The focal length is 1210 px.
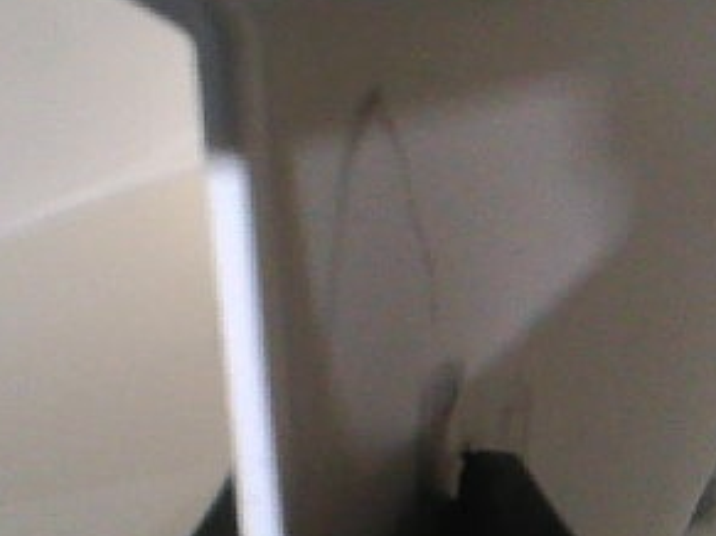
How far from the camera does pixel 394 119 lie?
93mm

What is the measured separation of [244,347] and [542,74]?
0.153 ft

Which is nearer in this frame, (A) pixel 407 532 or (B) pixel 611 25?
(A) pixel 407 532

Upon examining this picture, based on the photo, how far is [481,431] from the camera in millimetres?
126

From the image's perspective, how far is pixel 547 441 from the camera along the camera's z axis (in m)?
0.150

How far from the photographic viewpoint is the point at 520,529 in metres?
0.099

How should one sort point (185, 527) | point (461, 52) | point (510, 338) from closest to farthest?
point (461, 52) < point (510, 338) < point (185, 527)

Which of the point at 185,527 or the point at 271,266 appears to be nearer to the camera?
the point at 271,266

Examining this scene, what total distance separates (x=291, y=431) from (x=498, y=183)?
3.5 cm

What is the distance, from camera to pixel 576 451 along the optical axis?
16.5cm

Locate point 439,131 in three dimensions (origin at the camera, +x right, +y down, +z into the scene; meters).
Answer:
(0.007, -0.011, 0.100)

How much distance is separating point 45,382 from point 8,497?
4.5cm

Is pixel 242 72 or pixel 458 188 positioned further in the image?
pixel 458 188

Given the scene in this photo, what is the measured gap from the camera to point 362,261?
9.3 cm

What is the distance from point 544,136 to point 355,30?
0.127 feet

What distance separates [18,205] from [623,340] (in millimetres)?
265

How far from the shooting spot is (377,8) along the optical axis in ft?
0.289

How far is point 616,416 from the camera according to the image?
0.185 m

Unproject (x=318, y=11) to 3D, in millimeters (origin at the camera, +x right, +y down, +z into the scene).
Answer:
(-3, -17, 82)

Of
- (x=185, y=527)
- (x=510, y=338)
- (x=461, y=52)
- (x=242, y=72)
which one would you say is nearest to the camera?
(x=242, y=72)

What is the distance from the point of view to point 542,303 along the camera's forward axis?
0.455 feet

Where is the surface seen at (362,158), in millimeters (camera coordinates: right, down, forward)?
(0, -8, 91)

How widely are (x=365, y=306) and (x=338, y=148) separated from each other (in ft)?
0.046
